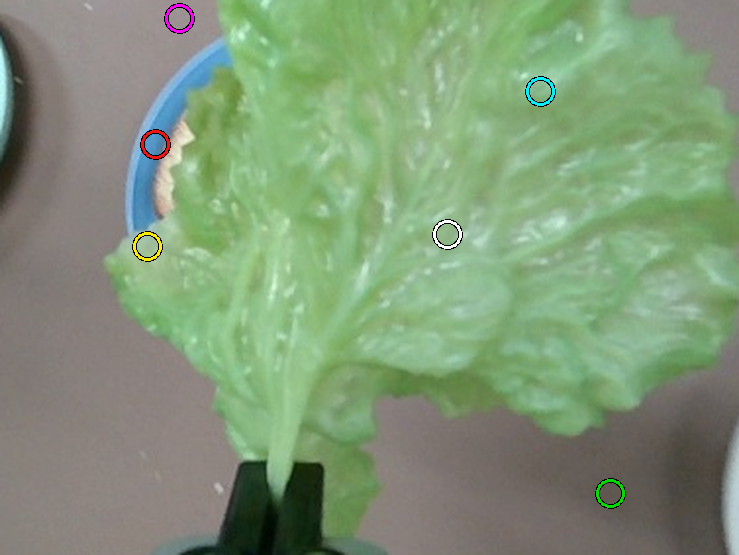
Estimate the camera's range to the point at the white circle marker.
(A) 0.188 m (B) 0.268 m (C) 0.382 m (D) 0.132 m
D
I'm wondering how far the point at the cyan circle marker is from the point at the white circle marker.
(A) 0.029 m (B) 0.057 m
A
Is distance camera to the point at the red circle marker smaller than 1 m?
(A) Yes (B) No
A
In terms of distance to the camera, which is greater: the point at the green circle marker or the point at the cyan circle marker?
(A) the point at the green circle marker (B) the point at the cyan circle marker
A
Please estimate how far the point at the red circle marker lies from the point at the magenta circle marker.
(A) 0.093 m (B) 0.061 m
A
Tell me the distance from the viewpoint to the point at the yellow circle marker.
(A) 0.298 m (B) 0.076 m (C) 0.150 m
C
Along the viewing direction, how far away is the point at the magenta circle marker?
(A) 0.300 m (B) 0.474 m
B
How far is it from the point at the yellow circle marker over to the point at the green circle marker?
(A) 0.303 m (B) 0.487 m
A
